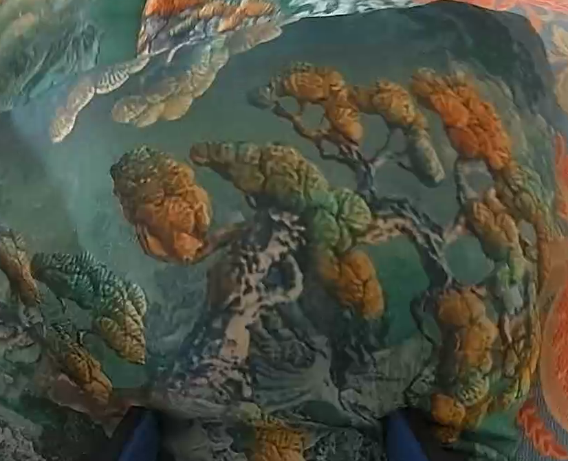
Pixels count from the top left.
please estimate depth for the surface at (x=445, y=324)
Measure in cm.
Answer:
Approximately 9.2 cm.
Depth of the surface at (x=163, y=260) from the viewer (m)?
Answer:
I'd say 0.097 m.
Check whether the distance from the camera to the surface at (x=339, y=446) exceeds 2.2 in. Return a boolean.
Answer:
true
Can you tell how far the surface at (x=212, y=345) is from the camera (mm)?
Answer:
The surface at (x=212, y=345) sits about 92 mm away.
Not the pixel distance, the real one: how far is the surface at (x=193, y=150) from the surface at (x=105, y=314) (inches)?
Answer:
1.8 in or so.
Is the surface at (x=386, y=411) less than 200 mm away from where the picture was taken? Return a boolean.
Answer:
true
